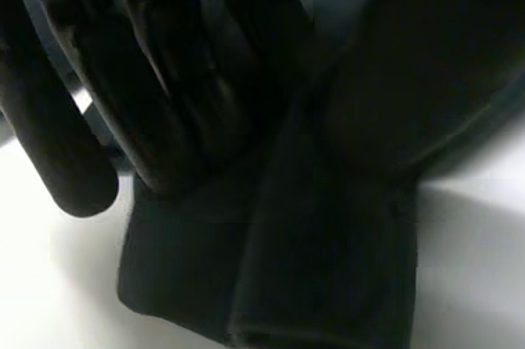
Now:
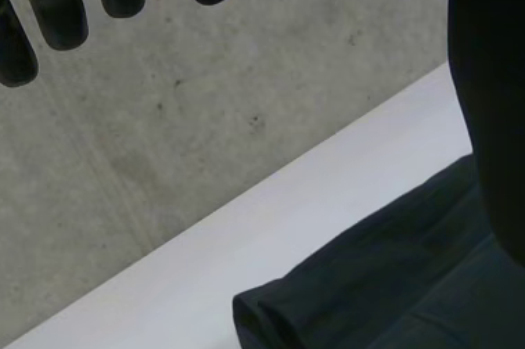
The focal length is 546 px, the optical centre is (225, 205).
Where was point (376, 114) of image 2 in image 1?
out of view
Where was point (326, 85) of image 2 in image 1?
out of view
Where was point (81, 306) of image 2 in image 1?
out of view
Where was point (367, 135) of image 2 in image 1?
out of view
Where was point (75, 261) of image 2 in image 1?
out of view
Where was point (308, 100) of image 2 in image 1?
out of view
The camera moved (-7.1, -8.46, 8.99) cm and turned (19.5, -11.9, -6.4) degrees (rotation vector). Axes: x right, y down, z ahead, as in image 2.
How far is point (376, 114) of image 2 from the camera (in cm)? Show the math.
Match in image 1: out of view, so can't triangulate
Depth ≈ 78.1 cm
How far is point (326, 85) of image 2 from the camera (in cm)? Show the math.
Match in image 1: out of view, so can't triangulate
Depth ≈ 78.2 cm
